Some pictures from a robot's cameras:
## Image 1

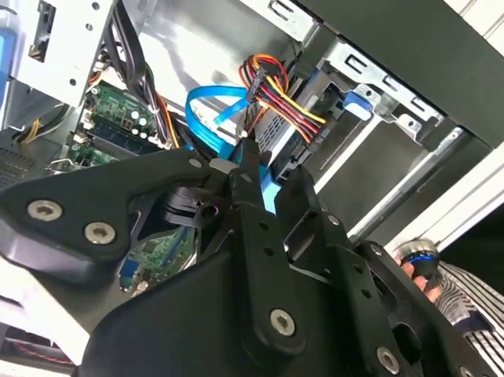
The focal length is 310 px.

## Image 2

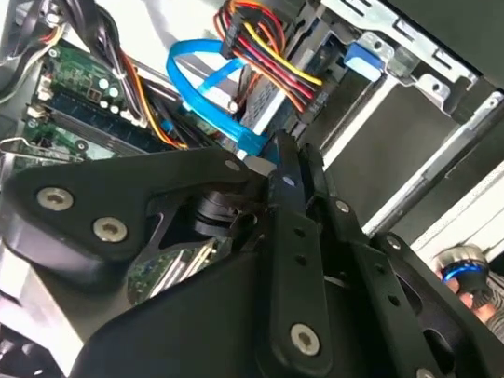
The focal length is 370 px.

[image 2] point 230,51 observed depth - 167 millimeters
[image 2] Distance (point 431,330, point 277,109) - 122 millimeters
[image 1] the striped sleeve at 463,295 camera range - 458 millimeters
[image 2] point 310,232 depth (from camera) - 95 millimeters
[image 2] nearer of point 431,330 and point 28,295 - Point 28,295
